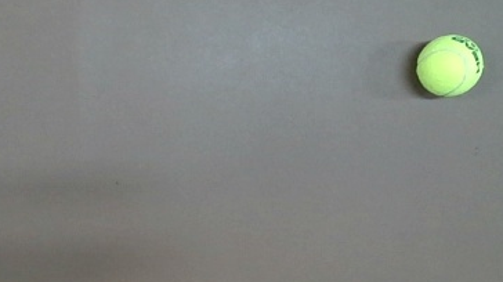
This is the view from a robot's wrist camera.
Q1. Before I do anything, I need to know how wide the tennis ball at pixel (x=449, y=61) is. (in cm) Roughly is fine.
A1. Around 7 centimeters across.

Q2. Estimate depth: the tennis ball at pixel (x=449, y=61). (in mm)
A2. Its depth is about 565 millimeters.

